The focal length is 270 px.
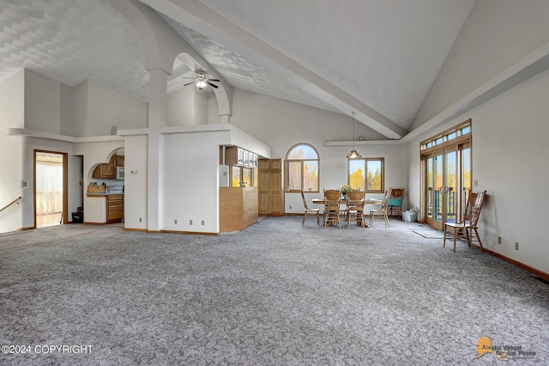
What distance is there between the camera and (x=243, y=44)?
5.22 meters

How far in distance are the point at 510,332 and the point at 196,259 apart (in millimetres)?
3715

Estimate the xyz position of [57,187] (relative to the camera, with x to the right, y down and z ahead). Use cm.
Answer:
(-809, 18, 1003)

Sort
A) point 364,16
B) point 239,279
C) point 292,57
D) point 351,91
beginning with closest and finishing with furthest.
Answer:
point 239,279
point 364,16
point 292,57
point 351,91

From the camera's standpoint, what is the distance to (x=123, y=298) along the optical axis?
9.04ft

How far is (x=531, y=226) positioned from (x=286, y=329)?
3769 millimetres

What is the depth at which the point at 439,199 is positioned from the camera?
7.00 meters

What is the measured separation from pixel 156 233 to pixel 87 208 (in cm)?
324

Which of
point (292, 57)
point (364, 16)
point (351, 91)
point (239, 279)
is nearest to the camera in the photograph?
point (239, 279)

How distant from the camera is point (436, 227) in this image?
7.10 meters

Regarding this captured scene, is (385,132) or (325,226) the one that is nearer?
(325,226)

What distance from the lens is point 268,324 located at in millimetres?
2230

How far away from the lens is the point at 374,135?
32.2ft

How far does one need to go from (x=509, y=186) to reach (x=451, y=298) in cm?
250

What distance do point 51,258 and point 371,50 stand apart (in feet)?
22.5

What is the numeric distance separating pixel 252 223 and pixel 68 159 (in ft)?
19.9

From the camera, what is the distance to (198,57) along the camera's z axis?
26.9 ft

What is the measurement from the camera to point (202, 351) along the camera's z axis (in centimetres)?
187

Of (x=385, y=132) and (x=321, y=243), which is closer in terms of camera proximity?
(x=321, y=243)

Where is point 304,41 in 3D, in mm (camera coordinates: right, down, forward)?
(597, -2764, 5258)

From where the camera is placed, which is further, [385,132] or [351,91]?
[385,132]

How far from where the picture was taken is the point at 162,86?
21.7 feet

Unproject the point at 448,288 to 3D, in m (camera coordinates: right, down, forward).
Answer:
(1.96, 1.19, 3.04)
